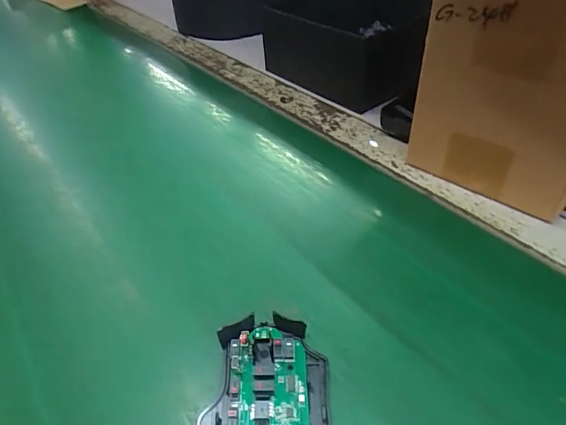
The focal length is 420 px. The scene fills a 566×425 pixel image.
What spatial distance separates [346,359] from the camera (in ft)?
0.886

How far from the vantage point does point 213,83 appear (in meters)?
0.652

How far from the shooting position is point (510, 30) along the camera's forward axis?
314 millimetres

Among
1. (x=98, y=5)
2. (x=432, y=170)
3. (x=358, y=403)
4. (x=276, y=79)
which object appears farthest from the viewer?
(x=98, y=5)

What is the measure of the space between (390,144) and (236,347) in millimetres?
278

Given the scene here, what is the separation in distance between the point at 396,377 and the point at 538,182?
19.3cm

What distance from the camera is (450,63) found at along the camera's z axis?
1.172 feet

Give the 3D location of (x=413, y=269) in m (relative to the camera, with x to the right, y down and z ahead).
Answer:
(0.099, 0.043, 0.325)

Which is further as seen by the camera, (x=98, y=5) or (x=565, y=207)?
(x=98, y=5)

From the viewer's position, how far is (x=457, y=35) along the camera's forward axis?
336 millimetres

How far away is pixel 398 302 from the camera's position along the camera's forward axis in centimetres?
30.2

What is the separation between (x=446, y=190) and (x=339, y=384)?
208mm

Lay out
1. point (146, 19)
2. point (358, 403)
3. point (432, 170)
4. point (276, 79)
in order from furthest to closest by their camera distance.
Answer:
point (146, 19) → point (276, 79) → point (432, 170) → point (358, 403)

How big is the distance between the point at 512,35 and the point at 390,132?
15.3 cm

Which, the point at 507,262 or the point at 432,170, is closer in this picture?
the point at 507,262

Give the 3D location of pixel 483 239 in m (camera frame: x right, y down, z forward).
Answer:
(0.156, 0.021, 0.334)

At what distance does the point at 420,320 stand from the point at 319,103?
32.4 cm

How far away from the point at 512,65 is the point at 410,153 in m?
0.114

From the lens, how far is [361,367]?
26.7 centimetres

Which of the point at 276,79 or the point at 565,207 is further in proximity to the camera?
the point at 276,79

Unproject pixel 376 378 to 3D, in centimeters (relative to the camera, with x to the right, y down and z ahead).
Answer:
(5.8, 10.3, 26.3)

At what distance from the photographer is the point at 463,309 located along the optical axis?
0.968 feet

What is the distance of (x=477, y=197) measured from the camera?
0.369 m
